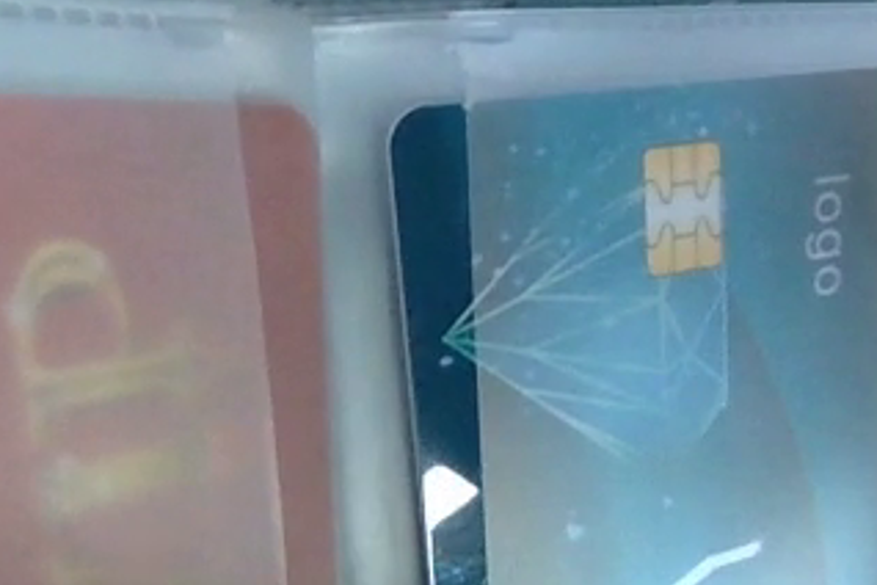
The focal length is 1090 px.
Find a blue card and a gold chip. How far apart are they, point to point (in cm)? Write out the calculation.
Blue card: pixel (649, 274), depth ≈ 9.1 cm
Gold chip: pixel (682, 175), depth ≈ 9.0 cm
Difference in the image plane ≈ 0.9 cm
Depth difference = 9.1 - 9.0 = 0.1 cm
Total distance = sqrt(difference in the image plane^2 + depth difference^2) = sqrt(0.9^2 + 0.1^2) = 0.9 cm
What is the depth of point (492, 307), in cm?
8.6
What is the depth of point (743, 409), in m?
0.099
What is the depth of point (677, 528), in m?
0.098
